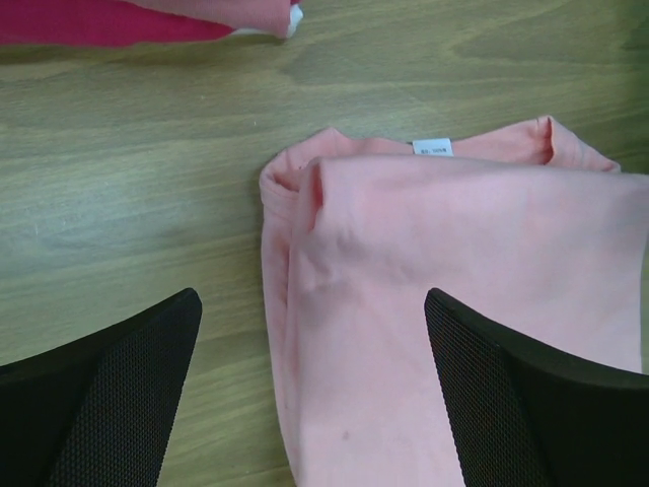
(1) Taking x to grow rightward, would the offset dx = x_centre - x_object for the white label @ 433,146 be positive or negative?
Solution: Negative.
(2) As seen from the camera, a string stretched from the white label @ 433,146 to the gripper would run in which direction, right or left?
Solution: Left.
